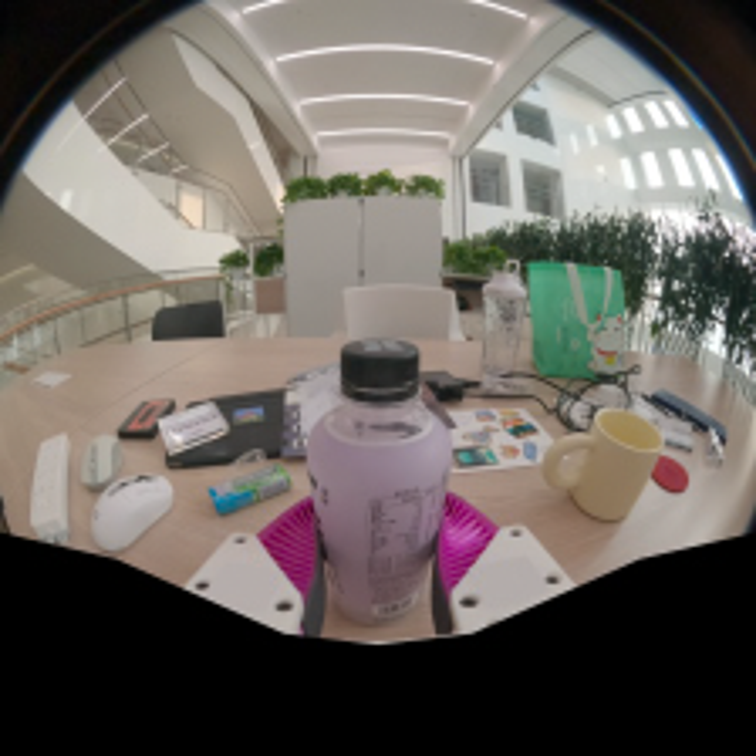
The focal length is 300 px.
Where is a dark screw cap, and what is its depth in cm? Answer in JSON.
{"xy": [379, 362], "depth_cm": 8.5}
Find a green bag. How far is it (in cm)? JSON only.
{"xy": [575, 315], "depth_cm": 52.1}
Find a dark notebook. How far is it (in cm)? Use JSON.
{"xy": [231, 426], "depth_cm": 35.8}
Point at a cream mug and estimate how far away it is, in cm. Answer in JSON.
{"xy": [612, 460], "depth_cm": 18.7}
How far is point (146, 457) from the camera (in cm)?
28.2
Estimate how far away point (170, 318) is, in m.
1.245
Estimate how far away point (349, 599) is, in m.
0.113
